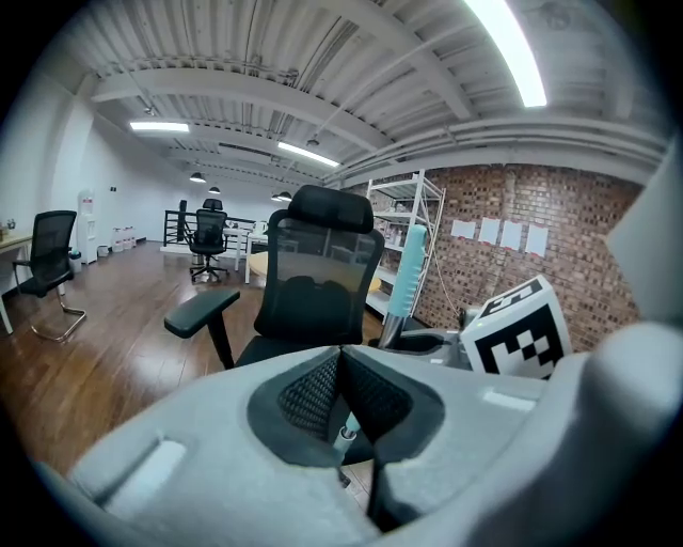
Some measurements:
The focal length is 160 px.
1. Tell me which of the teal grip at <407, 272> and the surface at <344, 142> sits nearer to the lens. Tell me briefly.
The teal grip at <407, 272>, by the look of it.
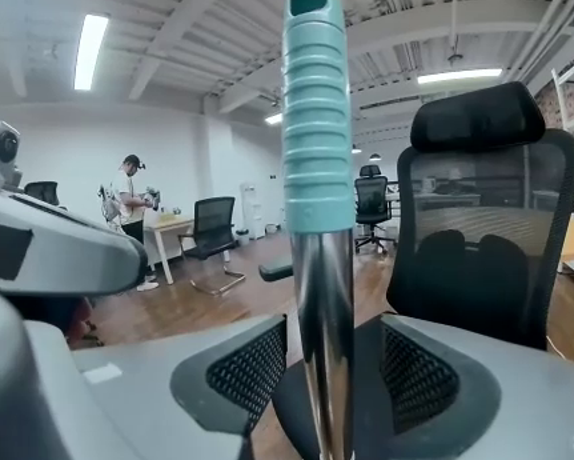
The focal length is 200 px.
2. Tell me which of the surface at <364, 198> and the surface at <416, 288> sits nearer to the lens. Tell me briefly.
The surface at <416, 288>, by the look of it.
